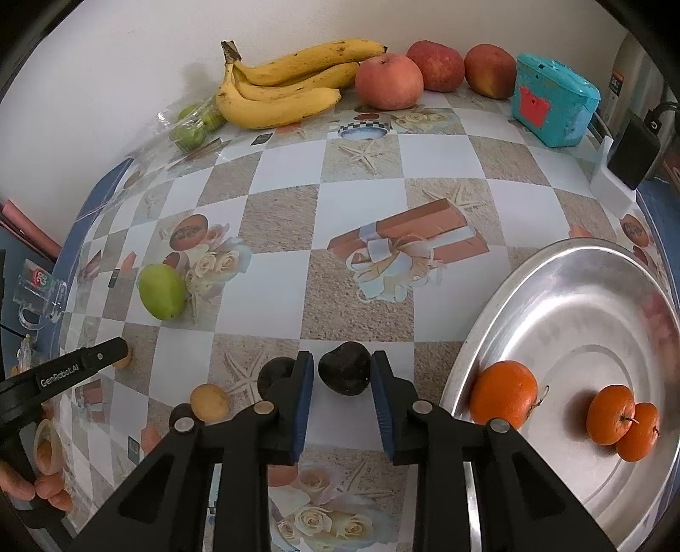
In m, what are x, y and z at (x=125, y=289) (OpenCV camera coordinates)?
(-0.233, -0.003, 0.214)

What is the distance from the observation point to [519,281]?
0.10 m

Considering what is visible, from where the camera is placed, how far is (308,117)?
0.25 m

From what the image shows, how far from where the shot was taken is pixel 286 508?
4.41 inches

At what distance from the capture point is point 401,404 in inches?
3.20

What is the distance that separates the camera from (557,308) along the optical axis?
0.12 metres

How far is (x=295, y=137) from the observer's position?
230 mm

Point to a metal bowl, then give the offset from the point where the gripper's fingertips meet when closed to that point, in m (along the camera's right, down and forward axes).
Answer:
[489, 306], offset (0.067, -0.030, -0.025)

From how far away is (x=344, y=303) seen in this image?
155mm

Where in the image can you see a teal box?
[553, 99]

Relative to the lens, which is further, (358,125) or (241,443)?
(358,125)

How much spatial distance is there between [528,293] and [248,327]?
168 mm

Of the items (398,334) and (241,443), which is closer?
(241,443)

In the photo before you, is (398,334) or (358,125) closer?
(398,334)

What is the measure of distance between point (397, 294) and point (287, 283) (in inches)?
2.78

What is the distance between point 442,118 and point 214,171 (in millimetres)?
248

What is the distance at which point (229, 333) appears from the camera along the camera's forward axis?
165mm

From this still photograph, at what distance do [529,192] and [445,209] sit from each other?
0.264 feet

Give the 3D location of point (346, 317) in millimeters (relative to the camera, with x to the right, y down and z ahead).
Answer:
(4, 15, 151)
